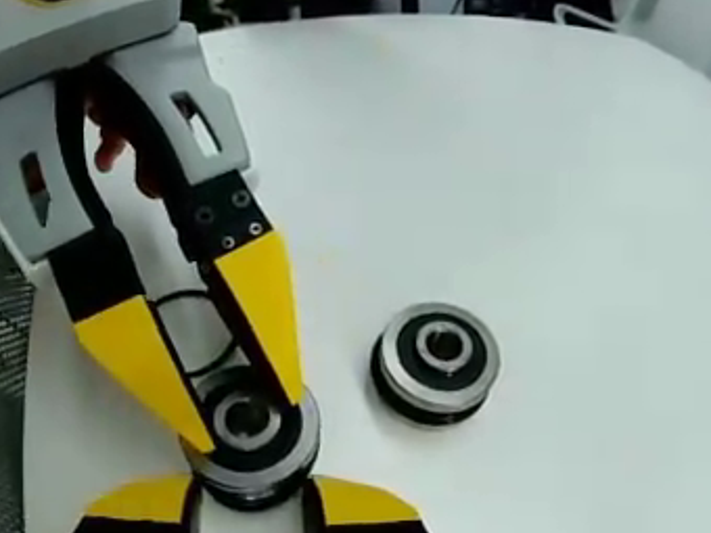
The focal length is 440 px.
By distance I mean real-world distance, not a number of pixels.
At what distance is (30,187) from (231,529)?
118 millimetres

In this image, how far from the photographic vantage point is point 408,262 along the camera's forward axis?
0.198 metres

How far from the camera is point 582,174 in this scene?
272mm

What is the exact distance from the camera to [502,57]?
45.0 centimetres

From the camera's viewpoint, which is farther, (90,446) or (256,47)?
(256,47)

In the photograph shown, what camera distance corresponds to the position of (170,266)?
18.4 centimetres

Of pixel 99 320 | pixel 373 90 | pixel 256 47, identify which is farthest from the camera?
pixel 256 47

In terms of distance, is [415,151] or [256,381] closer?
[256,381]

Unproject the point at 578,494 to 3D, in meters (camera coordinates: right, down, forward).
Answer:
(0.082, 0.077, 0.125)

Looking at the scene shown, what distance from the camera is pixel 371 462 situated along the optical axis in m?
0.132

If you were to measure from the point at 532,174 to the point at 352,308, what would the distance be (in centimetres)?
16.2

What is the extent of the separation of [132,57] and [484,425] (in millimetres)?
168

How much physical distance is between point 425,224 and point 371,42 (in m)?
0.315

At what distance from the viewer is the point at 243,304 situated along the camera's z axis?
116mm

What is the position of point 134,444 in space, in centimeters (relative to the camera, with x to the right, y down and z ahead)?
(-7.0, 6.1, 12.5)

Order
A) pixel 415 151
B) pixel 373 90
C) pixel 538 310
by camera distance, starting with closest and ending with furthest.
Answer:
pixel 538 310 < pixel 415 151 < pixel 373 90

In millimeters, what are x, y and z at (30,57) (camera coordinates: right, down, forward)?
(-85, -58, 86)

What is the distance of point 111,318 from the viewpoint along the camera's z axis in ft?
0.322

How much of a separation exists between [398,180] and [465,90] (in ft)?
0.555

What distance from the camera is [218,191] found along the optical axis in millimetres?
119

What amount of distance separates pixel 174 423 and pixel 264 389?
0.099ft

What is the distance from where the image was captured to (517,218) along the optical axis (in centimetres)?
22.8

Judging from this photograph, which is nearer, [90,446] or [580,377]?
[90,446]
